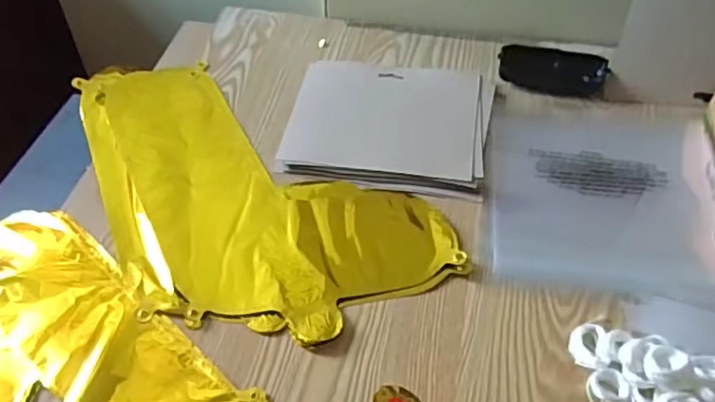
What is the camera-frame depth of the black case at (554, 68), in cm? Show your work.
Edges: (497, 56), (609, 73)
Real span across the view: about 12.4 cm
Apparent span = sqrt((609 - 497)^2 + (73 - 56)^2) = 113 px
Focal length: about 600 px
Depth = focal length * real span / apparent span = 600 * 12.4 / 113 = 65.8 cm
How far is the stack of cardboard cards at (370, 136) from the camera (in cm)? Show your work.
Edges: (290, 114), (486, 136)
Real span across the view: about 20.9 cm
Apparent span = sqrt((486 - 290)^2 + (136 - 114)^2) = 197 px
Depth = focal length * real span / apparent span = 600 * 20.9 / 197 = 63.7 cm
